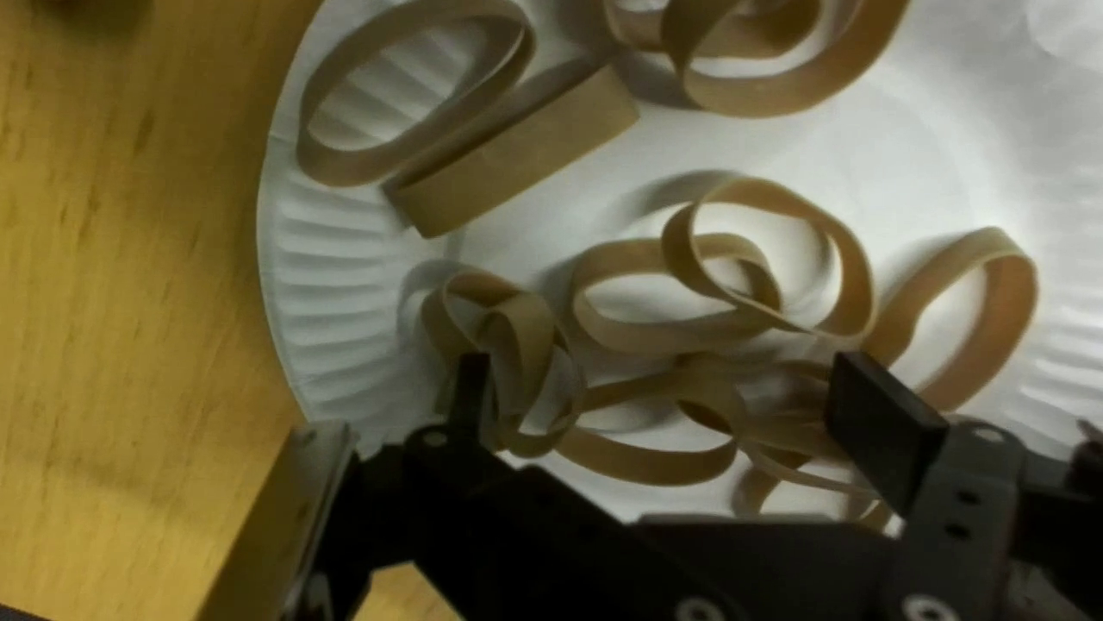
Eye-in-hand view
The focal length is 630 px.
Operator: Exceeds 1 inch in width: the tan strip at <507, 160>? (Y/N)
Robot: N.
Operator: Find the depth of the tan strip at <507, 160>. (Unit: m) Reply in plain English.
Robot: Relative to the camera, the tan strip at <507, 160> sits at a depth of 0.143 metres.
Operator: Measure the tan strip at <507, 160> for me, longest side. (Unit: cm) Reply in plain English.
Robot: The length of the tan strip at <507, 160> is about 5.9 centimetres.
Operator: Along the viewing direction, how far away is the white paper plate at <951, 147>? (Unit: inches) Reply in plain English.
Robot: From the viewpoint of this photo, the white paper plate at <951, 147> is 5.5 inches away.
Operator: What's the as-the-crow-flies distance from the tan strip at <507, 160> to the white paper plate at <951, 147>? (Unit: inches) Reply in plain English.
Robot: The segment joining the tan strip at <507, 160> and the white paper plate at <951, 147> has a length of 3.9 inches.
